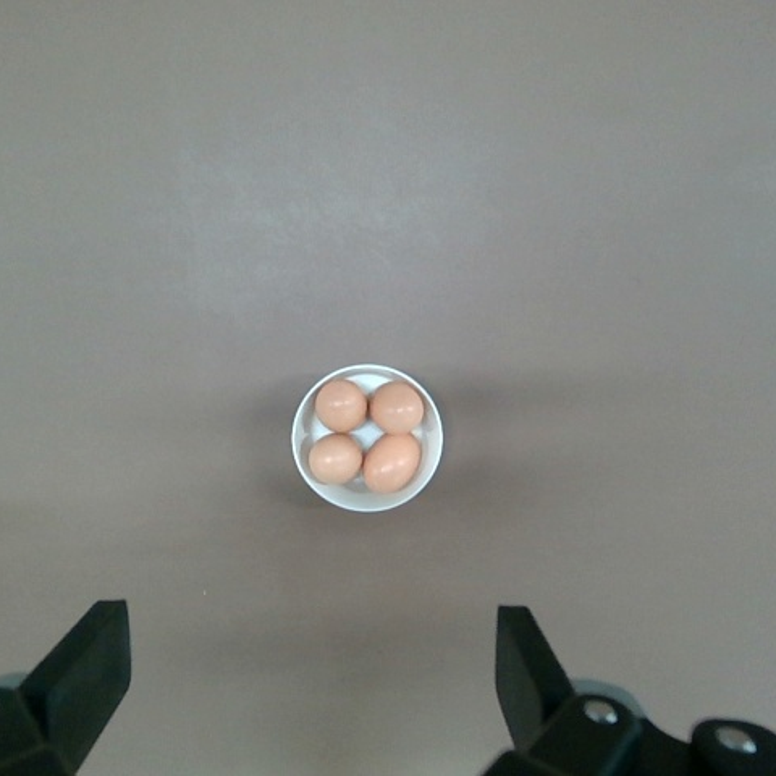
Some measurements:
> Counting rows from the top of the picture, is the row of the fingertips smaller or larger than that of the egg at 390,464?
larger
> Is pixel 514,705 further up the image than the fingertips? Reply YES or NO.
NO
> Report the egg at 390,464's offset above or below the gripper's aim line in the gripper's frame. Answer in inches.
1.5 inches down
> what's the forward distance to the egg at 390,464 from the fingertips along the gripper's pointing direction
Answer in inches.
12.9 inches
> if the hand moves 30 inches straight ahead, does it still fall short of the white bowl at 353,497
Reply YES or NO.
NO
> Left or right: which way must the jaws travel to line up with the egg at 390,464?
right
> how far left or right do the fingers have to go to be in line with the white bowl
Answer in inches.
0.3 inches to the right
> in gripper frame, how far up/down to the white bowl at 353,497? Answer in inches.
2.6 inches down
